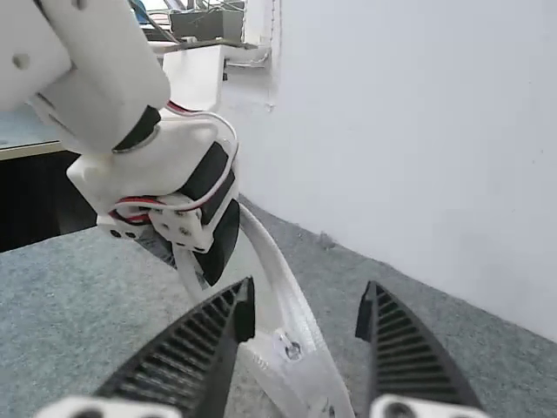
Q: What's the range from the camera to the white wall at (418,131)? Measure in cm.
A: The estimated depth of the white wall at (418,131) from the camera is 47.0 cm.
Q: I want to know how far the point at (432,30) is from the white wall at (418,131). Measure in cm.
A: The distance from the point at (432,30) to the white wall at (418,131) is 10.9 cm.
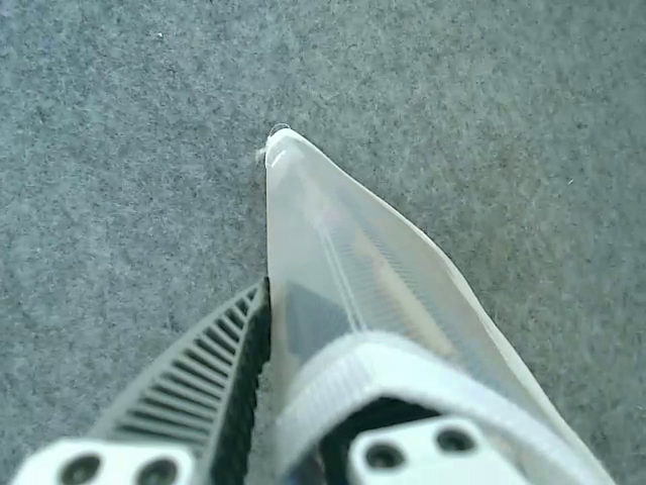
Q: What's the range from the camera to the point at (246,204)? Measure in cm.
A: The estimated depth of the point at (246,204) from the camera is 27.2 cm.
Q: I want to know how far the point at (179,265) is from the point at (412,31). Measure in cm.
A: The distance from the point at (179,265) to the point at (412,31) is 20.7 cm.
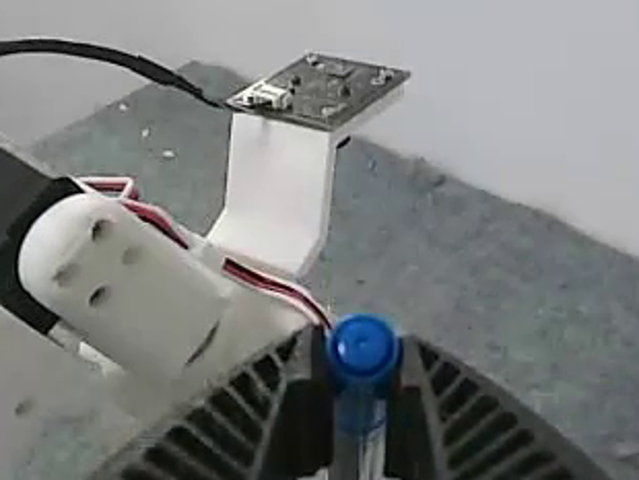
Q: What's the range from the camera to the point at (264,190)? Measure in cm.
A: The estimated depth of the point at (264,190) from the camera is 26.3 cm.
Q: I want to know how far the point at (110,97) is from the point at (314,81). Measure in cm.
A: The distance from the point at (110,97) to the point at (314,81) is 77.9 cm.
